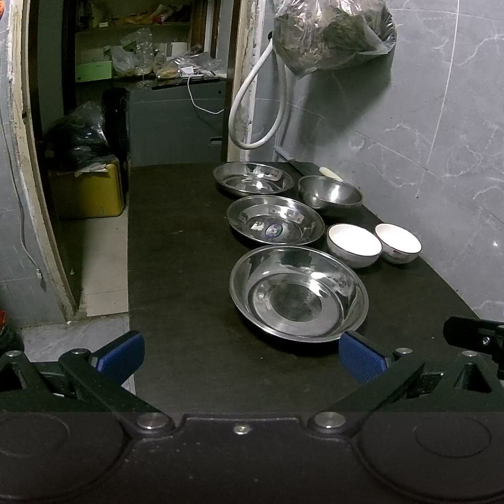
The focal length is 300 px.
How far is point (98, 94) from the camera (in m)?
1.646
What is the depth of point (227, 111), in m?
0.976
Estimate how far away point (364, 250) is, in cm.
41.9
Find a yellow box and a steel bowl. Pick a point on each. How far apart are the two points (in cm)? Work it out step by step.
Yellow box: pixel (93, 194), depth ≈ 168.5 cm
Steel bowl: pixel (297, 292), depth ≈ 36.3 cm
Offset in the image plane ≈ 109.5 cm
Depth offset = 168.5 − 36.3 = 132.2 cm
Distance = √(offset in the image plane² + depth offset²) = √(109.5² + 132.2²) = 171.7 cm
